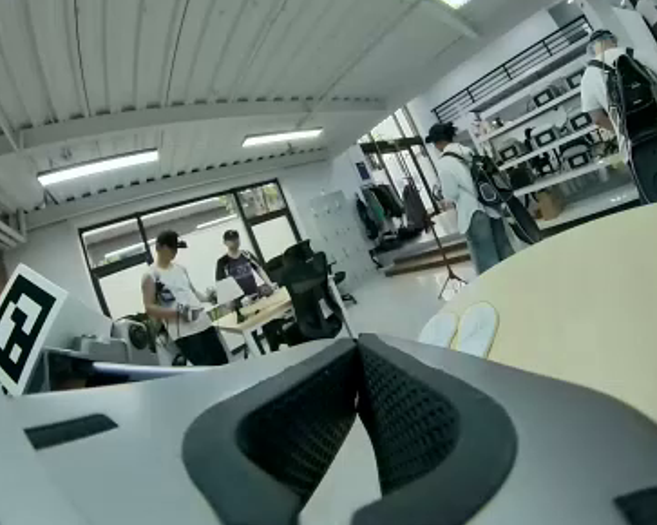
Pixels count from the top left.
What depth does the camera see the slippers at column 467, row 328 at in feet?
I'd say 2.1 ft.
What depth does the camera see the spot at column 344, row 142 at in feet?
I'd say 15.3 ft.
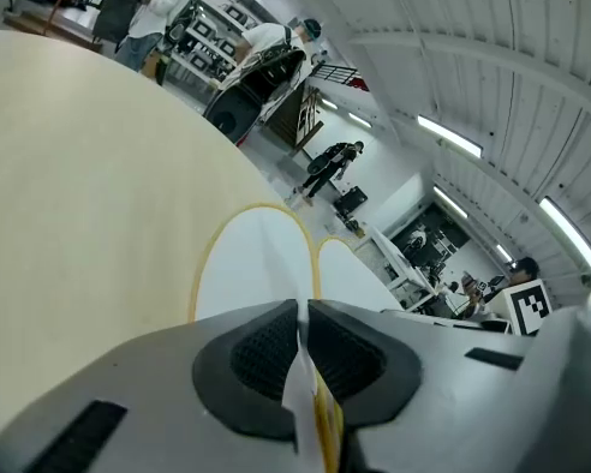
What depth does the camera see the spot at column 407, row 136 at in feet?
I'd say 12.4 ft.
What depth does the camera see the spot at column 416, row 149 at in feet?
I'd say 12.5 ft.
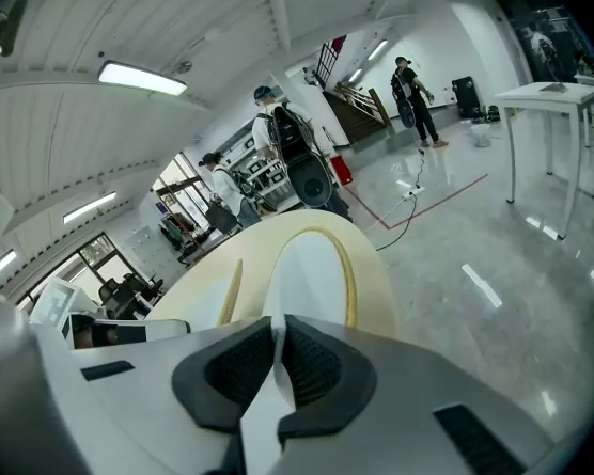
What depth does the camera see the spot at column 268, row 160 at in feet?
I'd say 9.1 ft.
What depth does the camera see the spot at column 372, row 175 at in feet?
I'd say 8.4 ft.
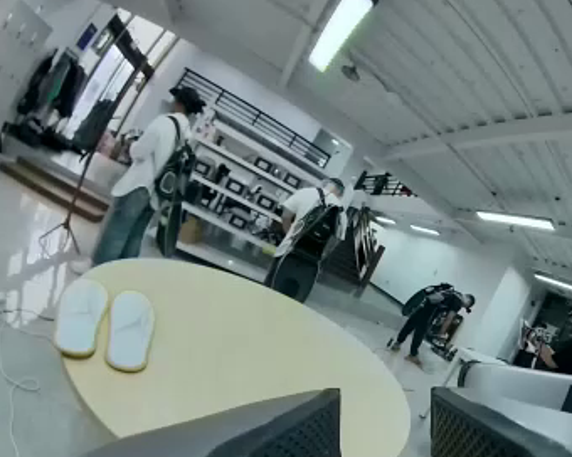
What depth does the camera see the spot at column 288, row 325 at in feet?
I'd say 3.1 ft.
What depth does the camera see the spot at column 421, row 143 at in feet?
I'd say 10.2 ft.
